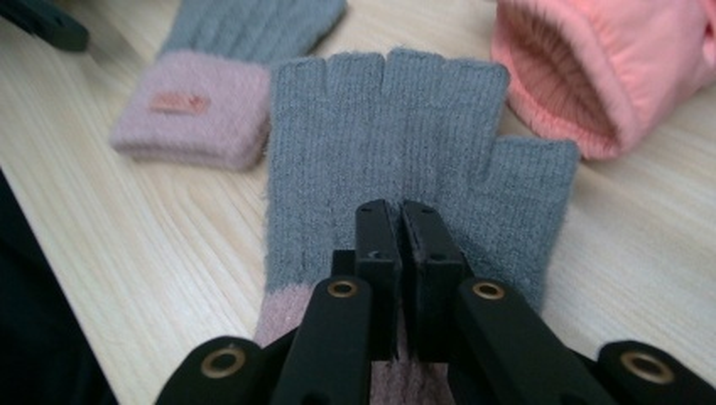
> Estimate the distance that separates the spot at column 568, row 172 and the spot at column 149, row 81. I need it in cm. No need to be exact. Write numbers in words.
nineteen centimetres
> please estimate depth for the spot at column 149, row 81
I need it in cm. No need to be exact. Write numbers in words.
eighteen centimetres
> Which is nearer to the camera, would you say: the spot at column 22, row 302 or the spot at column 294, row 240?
the spot at column 294, row 240
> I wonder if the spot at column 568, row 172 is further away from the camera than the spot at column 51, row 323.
no
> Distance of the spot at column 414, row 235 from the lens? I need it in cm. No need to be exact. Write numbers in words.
nine centimetres
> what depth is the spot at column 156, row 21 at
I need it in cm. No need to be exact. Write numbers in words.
twenty-four centimetres
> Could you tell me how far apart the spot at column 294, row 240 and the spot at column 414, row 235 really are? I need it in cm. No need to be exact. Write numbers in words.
five centimetres
